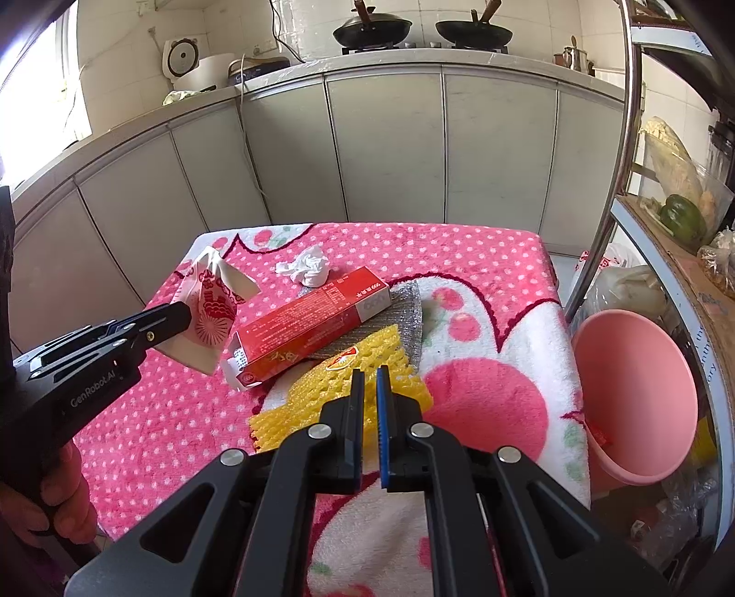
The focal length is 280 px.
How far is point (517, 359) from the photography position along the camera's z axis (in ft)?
0.701

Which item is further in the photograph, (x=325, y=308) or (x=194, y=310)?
(x=325, y=308)

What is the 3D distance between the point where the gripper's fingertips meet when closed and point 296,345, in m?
0.115

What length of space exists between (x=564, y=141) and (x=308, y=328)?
1033 mm

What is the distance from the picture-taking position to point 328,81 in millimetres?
741

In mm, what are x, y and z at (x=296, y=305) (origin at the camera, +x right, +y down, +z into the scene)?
(-64, 2, 246)

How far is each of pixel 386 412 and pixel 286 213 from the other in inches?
48.79

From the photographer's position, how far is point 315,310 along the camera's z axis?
0.239 m

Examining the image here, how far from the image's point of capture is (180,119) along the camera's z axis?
606mm

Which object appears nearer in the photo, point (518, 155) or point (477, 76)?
point (477, 76)

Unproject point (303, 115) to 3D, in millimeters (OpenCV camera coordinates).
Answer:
(-235, -685, 848)

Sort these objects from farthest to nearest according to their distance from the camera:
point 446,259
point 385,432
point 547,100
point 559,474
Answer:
1. point 547,100
2. point 446,259
3. point 559,474
4. point 385,432

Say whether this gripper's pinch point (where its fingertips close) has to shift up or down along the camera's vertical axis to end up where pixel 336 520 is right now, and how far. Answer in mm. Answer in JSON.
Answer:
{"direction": "down", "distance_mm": 105}

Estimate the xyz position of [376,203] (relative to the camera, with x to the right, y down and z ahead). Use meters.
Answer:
(0.034, -0.394, 1.069)

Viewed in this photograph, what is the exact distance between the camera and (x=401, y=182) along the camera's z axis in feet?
3.218

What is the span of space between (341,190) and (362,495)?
3.527ft

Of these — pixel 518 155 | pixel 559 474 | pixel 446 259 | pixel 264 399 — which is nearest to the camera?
pixel 559 474

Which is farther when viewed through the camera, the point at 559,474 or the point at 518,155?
the point at 518,155

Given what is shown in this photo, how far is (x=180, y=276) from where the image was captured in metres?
0.354

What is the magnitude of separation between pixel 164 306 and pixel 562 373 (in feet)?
0.955

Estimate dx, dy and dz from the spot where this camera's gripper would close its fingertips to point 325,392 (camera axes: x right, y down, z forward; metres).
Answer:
(-0.023, 0.010, 0.013)

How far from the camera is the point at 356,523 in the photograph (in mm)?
141

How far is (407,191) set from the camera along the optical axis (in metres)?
1.003

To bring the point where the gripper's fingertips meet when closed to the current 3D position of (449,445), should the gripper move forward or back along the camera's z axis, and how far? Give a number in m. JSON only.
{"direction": "back", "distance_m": 0.059}

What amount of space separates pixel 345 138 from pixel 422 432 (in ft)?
3.403

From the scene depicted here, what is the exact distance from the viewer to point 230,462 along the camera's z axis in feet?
0.200

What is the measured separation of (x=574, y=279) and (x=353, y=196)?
89.6 centimetres
